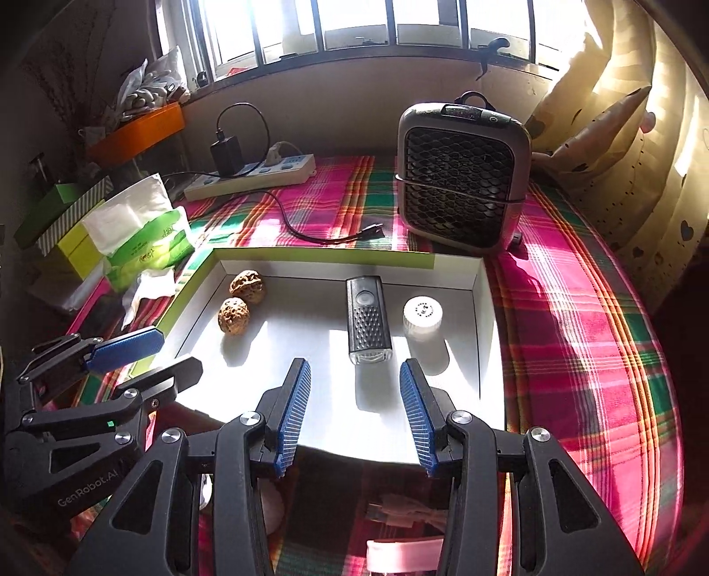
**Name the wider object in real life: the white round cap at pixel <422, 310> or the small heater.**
the small heater

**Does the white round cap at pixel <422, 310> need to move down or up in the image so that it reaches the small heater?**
up

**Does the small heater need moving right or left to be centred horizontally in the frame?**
left

